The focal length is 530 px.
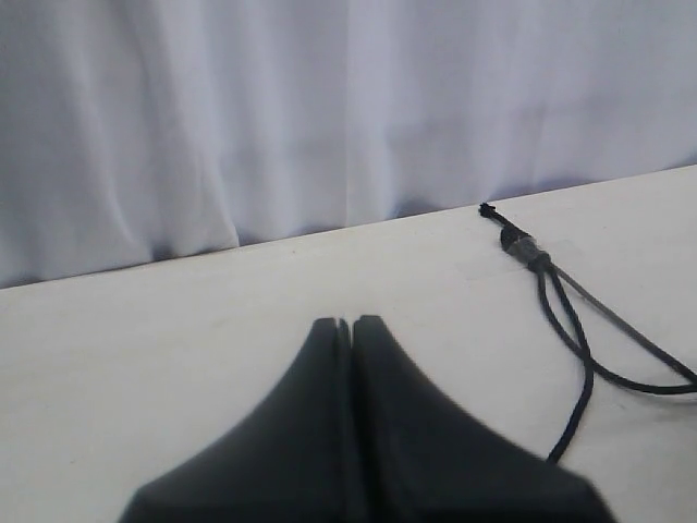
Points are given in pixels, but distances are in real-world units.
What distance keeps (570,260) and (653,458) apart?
0.24 m

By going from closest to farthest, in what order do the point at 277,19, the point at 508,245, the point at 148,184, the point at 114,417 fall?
the point at 114,417
the point at 277,19
the point at 148,184
the point at 508,245

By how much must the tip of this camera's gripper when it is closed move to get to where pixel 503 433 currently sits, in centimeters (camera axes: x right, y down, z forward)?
(12.4, 12.5, 31.2)

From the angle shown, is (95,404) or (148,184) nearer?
(95,404)

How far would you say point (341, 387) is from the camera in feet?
0.29

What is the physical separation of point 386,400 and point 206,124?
50.6 centimetres

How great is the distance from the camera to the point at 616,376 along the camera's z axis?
0.47m

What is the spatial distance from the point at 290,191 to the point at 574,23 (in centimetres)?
37.2

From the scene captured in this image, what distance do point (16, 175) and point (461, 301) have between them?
1.517 ft

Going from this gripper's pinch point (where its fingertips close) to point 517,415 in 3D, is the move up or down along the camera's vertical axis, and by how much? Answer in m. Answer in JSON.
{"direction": "down", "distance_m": 0.115}

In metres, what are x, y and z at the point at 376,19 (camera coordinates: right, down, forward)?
(0.030, -0.220, 0.544)

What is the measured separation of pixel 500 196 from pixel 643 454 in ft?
1.27

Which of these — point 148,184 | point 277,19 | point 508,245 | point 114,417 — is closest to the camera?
point 114,417

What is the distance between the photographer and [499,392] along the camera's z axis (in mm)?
464

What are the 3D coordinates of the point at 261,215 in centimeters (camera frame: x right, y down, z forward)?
(-10.1, -2.7, 63.8)

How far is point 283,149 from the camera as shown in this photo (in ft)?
1.96

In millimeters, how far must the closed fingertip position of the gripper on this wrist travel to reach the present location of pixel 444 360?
395

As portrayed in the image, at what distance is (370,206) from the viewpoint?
67.1 centimetres

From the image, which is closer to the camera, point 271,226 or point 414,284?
point 414,284

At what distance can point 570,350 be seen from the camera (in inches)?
19.68

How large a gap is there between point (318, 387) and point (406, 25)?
53.6 centimetres

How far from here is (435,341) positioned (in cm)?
51.4

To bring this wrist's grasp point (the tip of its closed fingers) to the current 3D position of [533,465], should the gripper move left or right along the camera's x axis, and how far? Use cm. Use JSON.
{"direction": "right", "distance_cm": 1.9}

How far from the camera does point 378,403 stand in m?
0.08

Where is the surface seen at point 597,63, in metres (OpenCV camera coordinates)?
(0.298, -0.207, 0.645)

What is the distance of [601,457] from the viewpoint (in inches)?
16.22

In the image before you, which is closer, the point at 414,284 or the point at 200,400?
the point at 200,400
